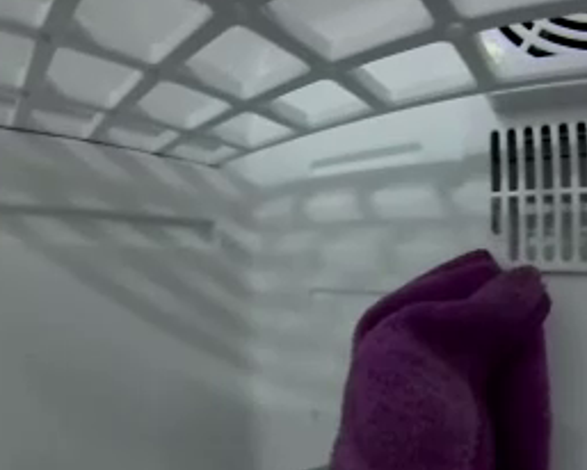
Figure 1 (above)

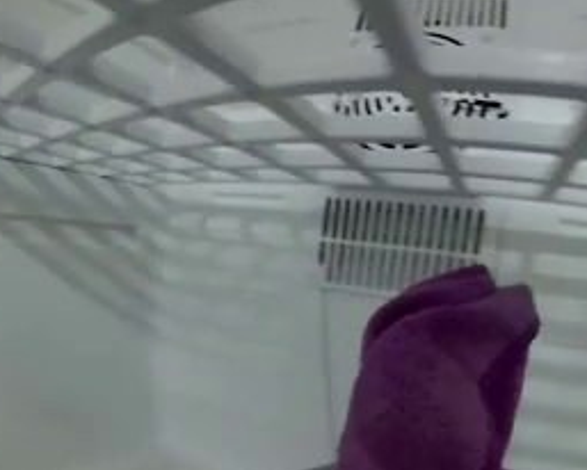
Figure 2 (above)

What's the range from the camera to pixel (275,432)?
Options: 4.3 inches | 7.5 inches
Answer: 7.5 inches
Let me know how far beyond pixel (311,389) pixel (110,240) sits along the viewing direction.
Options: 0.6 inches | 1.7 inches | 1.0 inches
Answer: 1.7 inches
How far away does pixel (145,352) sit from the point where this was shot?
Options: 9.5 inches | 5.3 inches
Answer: 9.5 inches
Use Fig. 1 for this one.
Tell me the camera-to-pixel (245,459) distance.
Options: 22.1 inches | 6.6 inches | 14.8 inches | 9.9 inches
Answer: 6.6 inches
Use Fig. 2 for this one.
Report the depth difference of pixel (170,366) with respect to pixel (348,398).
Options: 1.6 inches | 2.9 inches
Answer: 2.9 inches
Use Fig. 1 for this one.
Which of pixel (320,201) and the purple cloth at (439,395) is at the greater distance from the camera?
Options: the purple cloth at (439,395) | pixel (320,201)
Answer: pixel (320,201)
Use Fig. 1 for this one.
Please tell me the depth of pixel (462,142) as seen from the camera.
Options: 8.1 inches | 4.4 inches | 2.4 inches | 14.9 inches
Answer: 4.4 inches
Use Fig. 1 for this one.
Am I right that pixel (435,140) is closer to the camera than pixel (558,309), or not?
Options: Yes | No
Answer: No
